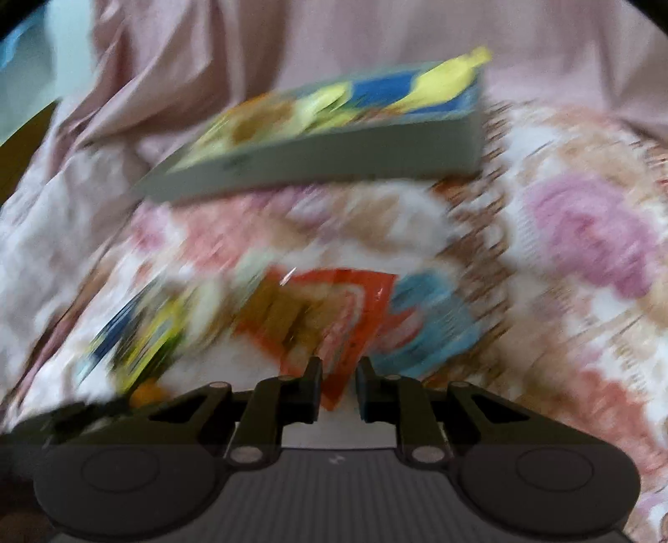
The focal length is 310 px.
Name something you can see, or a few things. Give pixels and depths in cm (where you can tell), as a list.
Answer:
- grey box (326,154): 17.3 cm
- orange packet (326,317)

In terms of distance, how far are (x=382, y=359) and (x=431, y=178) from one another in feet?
0.362

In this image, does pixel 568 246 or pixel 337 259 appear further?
pixel 337 259

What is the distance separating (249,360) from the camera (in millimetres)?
212

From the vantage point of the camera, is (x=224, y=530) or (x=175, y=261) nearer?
(x=224, y=530)

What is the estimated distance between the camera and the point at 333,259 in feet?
0.760

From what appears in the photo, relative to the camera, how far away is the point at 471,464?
0.047 m

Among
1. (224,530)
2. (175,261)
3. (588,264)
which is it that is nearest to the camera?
(224,530)

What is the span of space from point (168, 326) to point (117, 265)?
294 mm

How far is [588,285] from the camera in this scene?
0.128m

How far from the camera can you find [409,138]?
146 millimetres

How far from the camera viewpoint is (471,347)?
15.6cm

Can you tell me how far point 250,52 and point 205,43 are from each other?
78 millimetres

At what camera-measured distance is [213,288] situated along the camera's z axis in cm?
24.0

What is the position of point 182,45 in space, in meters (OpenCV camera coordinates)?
(-0.233, -0.365, 0.310)

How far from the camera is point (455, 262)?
0.179 m

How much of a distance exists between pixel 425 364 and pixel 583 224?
11.7cm

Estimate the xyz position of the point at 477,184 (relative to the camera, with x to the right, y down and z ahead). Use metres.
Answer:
(0.081, -0.061, 0.160)
